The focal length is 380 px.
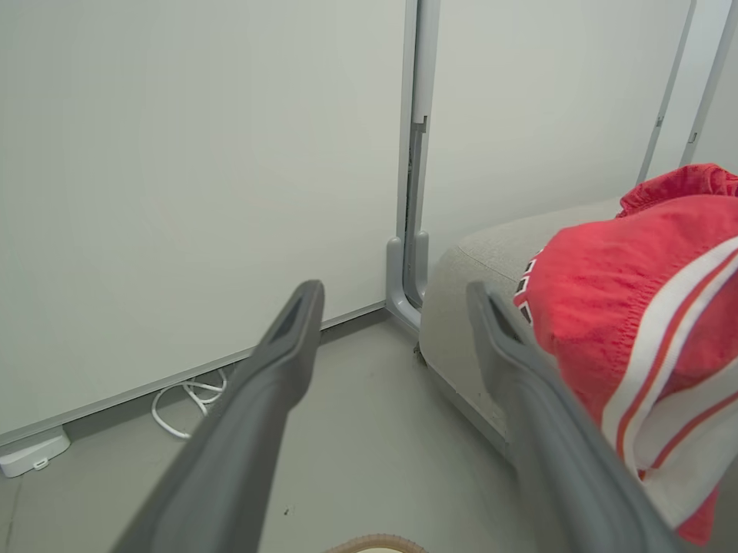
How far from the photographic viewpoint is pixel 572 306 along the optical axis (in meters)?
0.153

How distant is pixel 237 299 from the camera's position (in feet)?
2.337

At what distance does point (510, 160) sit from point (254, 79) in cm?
64.1

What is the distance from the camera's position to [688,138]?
3.685ft

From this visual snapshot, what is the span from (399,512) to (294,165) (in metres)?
0.576

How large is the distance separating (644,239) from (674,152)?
4.780ft

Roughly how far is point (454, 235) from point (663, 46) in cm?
93.0

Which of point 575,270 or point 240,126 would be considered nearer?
point 575,270

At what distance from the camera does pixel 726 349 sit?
0.428ft

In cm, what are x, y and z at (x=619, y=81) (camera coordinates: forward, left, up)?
(100.0, -73.3, 57.2)

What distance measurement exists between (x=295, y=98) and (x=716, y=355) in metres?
0.629

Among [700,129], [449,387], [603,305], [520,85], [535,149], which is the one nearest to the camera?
[603,305]

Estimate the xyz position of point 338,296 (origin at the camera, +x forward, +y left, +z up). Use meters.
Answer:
(0.832, 0.064, -0.043)

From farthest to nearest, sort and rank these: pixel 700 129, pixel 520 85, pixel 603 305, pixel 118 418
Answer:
pixel 700 129 > pixel 520 85 > pixel 118 418 > pixel 603 305

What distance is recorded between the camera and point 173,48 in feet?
1.657

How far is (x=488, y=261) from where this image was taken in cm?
53.1

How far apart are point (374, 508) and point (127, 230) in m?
0.547

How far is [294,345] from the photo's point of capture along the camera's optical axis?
8.3 centimetres

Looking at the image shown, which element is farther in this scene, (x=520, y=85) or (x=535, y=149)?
(x=535, y=149)

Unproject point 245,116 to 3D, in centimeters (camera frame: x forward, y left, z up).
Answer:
(58.6, 18.8, 24.7)

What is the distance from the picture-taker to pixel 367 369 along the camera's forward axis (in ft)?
2.689

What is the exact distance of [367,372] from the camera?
0.816 metres

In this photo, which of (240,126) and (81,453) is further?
(81,453)
